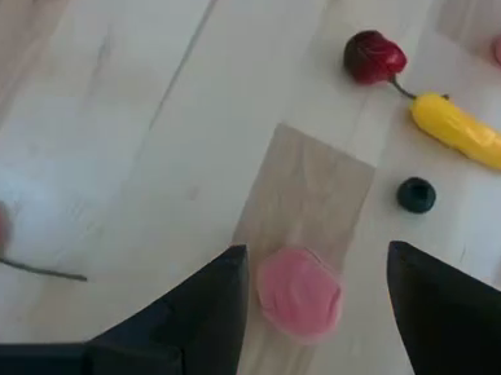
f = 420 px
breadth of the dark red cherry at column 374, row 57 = 0.024 metres
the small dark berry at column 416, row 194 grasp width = 0.016 metres
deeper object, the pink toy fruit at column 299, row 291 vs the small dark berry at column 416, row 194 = the small dark berry
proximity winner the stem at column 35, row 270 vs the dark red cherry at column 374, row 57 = the stem
